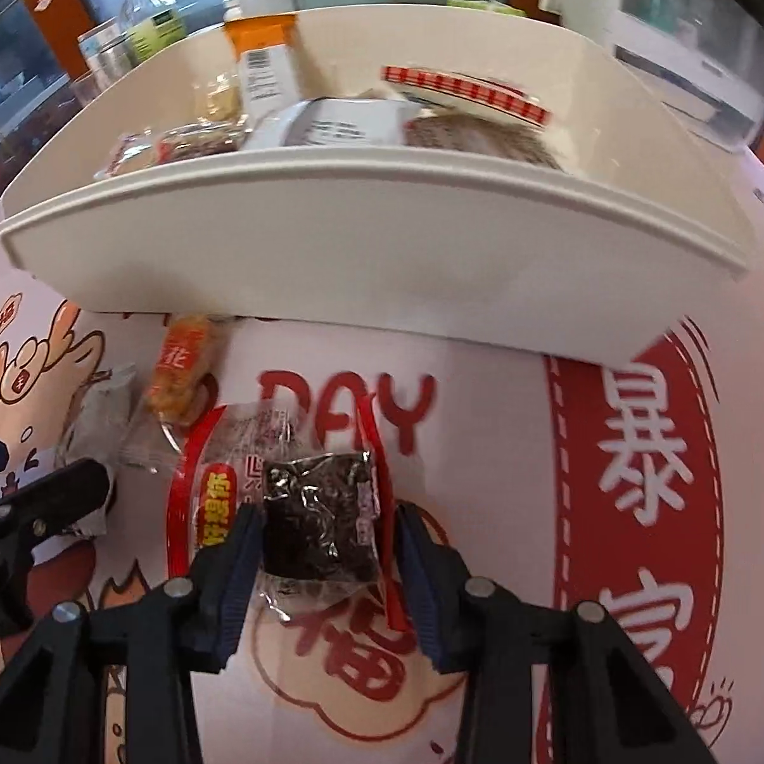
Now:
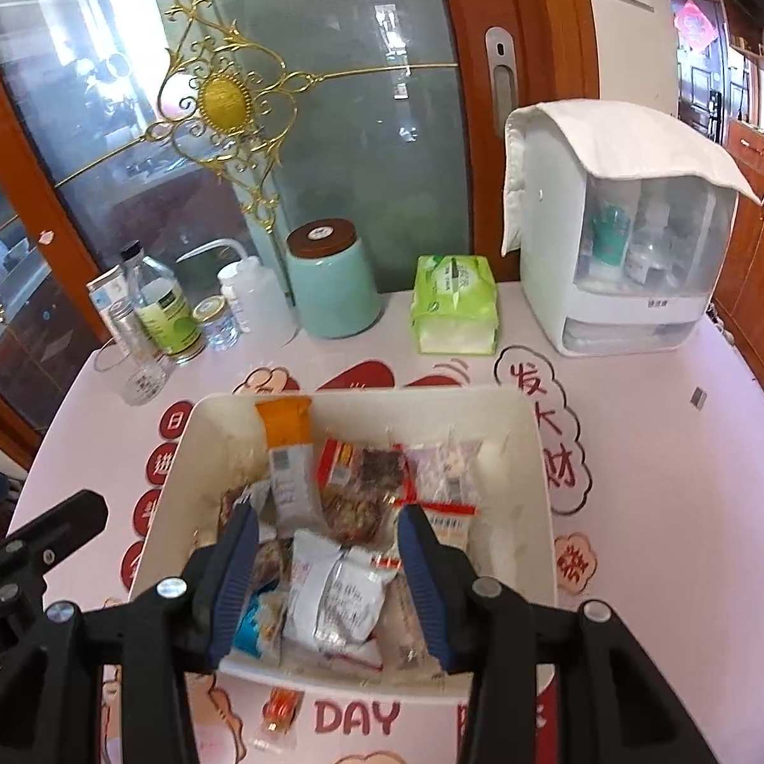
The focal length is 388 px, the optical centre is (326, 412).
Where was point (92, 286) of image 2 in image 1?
[83, 37]
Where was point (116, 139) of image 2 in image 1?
out of view
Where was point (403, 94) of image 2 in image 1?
out of view
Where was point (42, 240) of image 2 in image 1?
[39, 7]
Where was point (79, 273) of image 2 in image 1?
[72, 31]
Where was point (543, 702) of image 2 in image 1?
[681, 437]
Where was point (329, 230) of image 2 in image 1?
out of view
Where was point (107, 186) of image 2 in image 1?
out of view
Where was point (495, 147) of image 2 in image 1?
out of view
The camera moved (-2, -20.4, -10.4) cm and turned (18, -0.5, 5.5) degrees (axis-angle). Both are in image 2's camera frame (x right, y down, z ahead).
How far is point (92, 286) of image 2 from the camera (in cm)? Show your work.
In image 1: (83, 37)
Lens distortion: too large to triangulate
Depth by eye ≈ 53.4 cm
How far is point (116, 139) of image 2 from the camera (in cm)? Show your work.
In image 1: out of view, so can't triangulate
Depth by eye ≈ 37.8 cm
